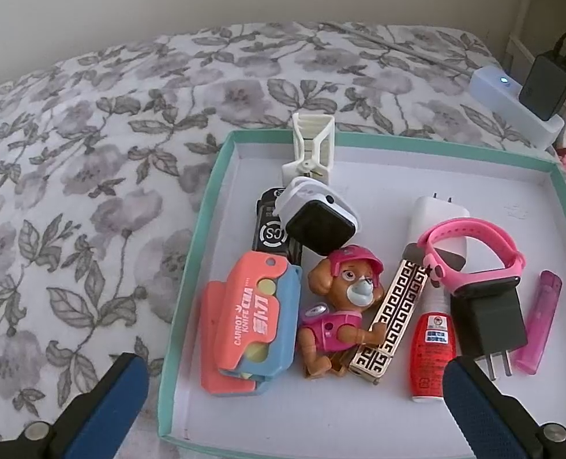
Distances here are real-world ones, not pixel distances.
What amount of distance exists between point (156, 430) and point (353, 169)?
0.809 ft

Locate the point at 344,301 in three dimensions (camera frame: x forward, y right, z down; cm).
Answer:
(19.6, 3.5, 4.1)

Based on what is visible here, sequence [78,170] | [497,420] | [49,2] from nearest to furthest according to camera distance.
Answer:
[497,420], [78,170], [49,2]

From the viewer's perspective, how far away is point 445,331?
188mm

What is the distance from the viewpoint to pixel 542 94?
0.272 meters

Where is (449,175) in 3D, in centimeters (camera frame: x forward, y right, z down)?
(28.1, 14.3, -4.8)

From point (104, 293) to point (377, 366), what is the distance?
0.661 ft

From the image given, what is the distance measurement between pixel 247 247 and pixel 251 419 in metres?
0.119

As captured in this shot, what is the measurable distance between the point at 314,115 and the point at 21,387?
0.313m

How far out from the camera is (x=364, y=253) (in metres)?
0.203

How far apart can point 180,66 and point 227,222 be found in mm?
270

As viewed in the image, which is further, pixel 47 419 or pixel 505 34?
pixel 505 34

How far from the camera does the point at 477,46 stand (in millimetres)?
428

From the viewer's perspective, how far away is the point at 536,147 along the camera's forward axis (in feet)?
1.005

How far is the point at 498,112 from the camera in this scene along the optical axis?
33.1cm

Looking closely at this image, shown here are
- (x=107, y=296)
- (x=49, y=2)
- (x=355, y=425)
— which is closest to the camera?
(x=355, y=425)

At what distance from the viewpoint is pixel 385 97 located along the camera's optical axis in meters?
0.344

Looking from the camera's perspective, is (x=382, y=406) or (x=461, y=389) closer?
(x=461, y=389)

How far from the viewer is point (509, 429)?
0.060 metres

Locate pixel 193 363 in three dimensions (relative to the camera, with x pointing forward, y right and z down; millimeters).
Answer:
(208, -57, 84)

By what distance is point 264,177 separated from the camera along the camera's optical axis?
290 mm

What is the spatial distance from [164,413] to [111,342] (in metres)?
0.078

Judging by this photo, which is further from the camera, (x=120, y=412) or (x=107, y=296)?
(x=107, y=296)
